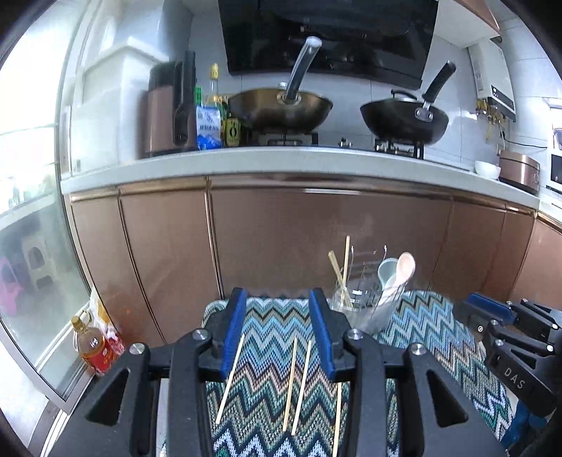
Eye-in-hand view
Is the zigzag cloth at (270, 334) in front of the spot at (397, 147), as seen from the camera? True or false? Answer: True.
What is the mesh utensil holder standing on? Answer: The zigzag-patterned cloth.
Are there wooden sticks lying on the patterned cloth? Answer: Yes, several thin wooden sticks are lying on it.
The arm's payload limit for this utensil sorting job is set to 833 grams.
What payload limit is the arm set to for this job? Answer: The payload limit is set to 833 grams.
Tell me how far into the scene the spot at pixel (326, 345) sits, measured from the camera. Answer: I'd say 2.8 inches.
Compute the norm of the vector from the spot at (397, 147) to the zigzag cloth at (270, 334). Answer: Approximately 28.6 inches.
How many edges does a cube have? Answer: Twelve edges.
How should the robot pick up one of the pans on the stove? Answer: Grip it firmly by its long handle and keep it level, after making sure the burner is off and the pan is cool.
